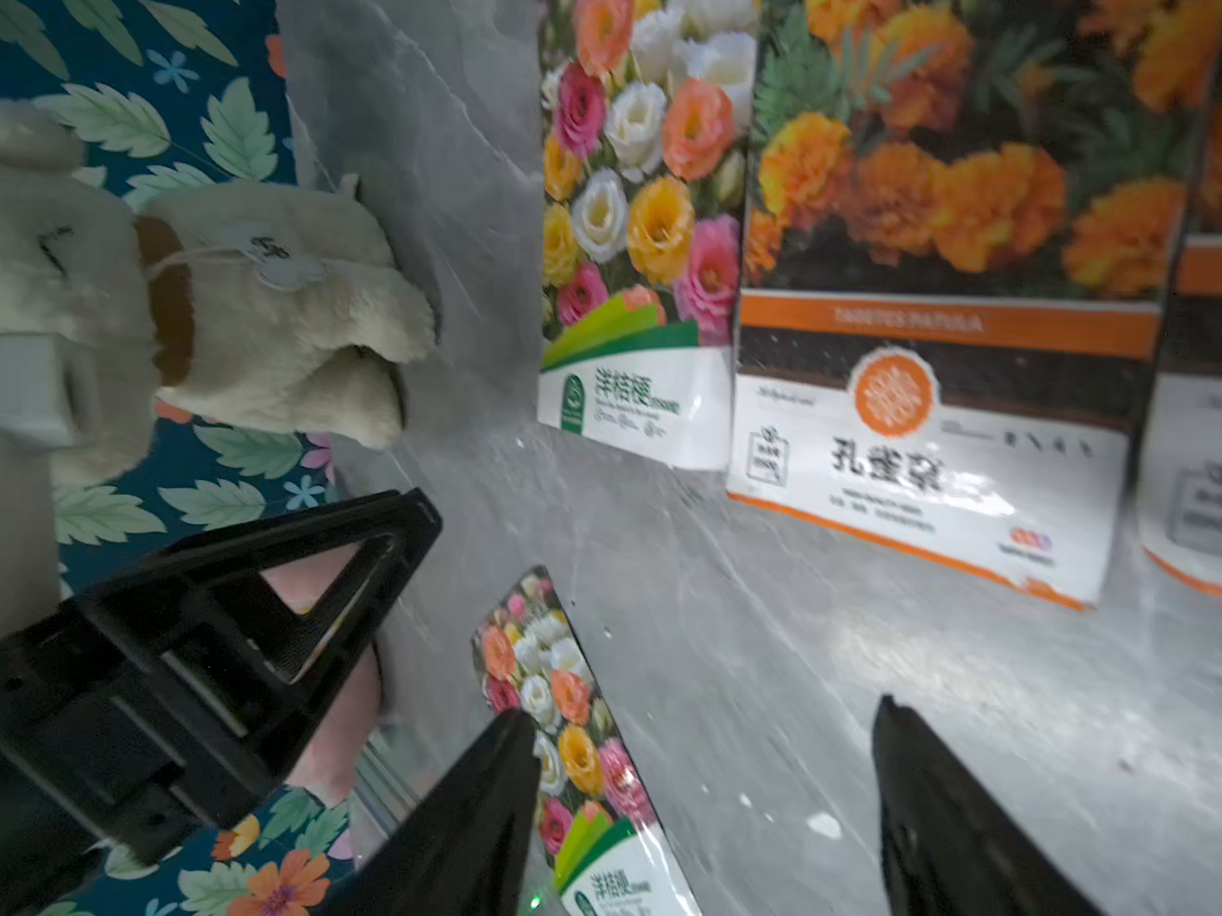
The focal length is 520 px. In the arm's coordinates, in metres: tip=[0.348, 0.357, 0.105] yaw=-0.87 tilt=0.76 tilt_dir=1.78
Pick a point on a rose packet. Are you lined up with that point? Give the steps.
Rose packet: at (649, 54)
Spot straight below the gripper: (885, 585)
Error right in the picture ~ -0.093 m
Error up in the picture ~ 0.172 m
Picture right, in the arm's axes = (cos(yaw), sin(yaw)) = (cos(-0.87), sin(-0.87)) = (0.645, -0.764)
Picture up, in the arm's axes = (-sin(yaw), cos(yaw)) = (0.764, 0.645)
Move = error right * picture right + error up * picture up = -0.093 * (0.645, -0.764) + 0.172 * (0.764, 0.645) = (0.071, 0.182) m
Target = tip + move = (0.348, 0.357) + (0.071, 0.182) = (0.419, 0.539) m
Length of the move = sqrt(0.071**2 + 0.182**2) = 0.195 m
Lined up (within 0.02 m)? 0.195 >= 0.02, so no
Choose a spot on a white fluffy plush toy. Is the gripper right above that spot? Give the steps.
White fluffy plush toy: at (240, 306)
Spot straight below the gripper: (885, 585)
Error right in the picture ~ -0.298 m
Error up in the picture ~ 0.090 m
Picture right, in the arm's axes = (cos(yaw), sin(yaw)) = (cos(-0.87), sin(-0.87)) = (0.645, -0.764)
Picture up, in the arm's axes = (-sin(yaw), cos(yaw)) = (0.764, 0.645)
Move = error right * picture right + error up * picture up = -0.298 * (0.645, -0.764) + 0.090 * (0.764, 0.645) = (-0.123, 0.286) m
Target = tip + move = (0.348, 0.357) + (-0.123, 0.286) = (0.225, 0.643) m
Length of the move = sqrt((-0.123)**2 + 0.286**2) = 0.311 m
Lined up (within 0.02 m)? 0.311 >= 0.02, so no
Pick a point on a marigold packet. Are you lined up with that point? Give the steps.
Marigold packet: at (974, 142)
Spot straight below the gripper: (885, 585)
Error right in the picture ~ 0.018 m
Error up in the picture ~ 0.117 m
Picture right, in the arm's axes = (cos(yaw), sin(yaw)) = (cos(-0.87), sin(-0.87)) = (0.645, -0.764)
Picture up, in the arm's axes = (-sin(yaw), cos(yaw)) = (0.764, 0.645)
Move = error right * picture right + error up * picture up = 0.018 * (0.645, -0.764) + 0.117 * (0.764, 0.645) = (0.101, 0.062) m
Target = tip + move = (0.348, 0.357) + (0.101, 0.062) = (0.449, 0.419) m
Length of the move = sqrt(0.101**2 + 0.062**2) = 0.119 m
Lined up (within 0.02 m)? 0.119 >= 0.02, so no
